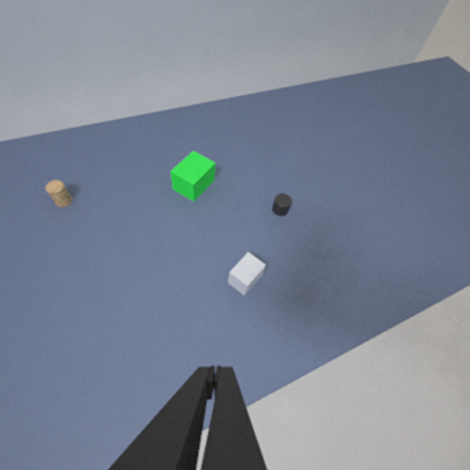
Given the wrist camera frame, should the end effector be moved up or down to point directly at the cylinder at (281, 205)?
up
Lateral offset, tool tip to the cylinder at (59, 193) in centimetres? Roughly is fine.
left: 26 centimeters
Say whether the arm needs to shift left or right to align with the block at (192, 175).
left
